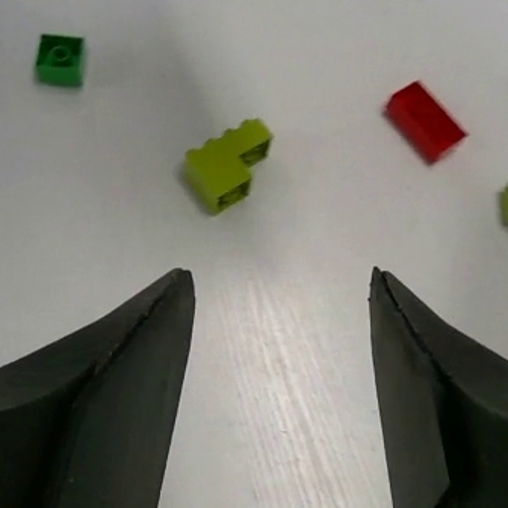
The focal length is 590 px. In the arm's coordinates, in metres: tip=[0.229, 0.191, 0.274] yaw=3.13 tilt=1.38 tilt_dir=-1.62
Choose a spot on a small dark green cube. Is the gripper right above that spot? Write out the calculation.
Small dark green cube: at (61, 55)
Where the gripper would land: (204, 429)
Offset right in the picture ≈ -0.132 m
Offset up in the picture ≈ 0.259 m
Picture right, in the arm's axes = (cos(yaw), sin(yaw)) = (cos(3.13), sin(3.13)) = (-1.000, 0.012)
Picture up, in the arm's axes = (-sin(yaw), cos(yaw)) = (-0.012, -1.000)
Move = offset right * picture right + offset up * picture up = -0.132 * (-1.000, 0.012) + 0.259 * (-0.012, -1.000) = (0.129, -0.261) m
Goal = tip + move = (0.229, 0.191) + (0.129, -0.261) = (0.358, -0.070) m
Distance to move = sqrt(0.129^2 + (-0.261)^2) = 0.291 m
Lined up (within 0.02 m)? 0.291 >= 0.02, so no
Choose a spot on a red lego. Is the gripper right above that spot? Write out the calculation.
Red lego: at (418, 115)
Where the gripper would land: (204, 429)
Offset right in the picture ≈ 0.147 m
Offset up in the picture ≈ 0.244 m
Picture right, in the arm's axes = (cos(yaw), sin(yaw)) = (cos(3.13), sin(3.13)) = (-1.000, 0.012)
Picture up, in the arm's axes = (-sin(yaw), cos(yaw)) = (-0.012, -1.000)
Move = offset right * picture right + offset up * picture up = 0.147 * (-1.000, 0.012) + 0.244 * (-0.012, -1.000) = (-0.150, -0.242) m
Goal = tip + move = (0.229, 0.191) + (-0.150, -0.242) = (0.079, -0.051) m
Distance to move = sqrt((-0.150)^2 + (-0.242)^2) = 0.285 m
Lined up (within 0.02 m)? 0.285 >= 0.02, so no
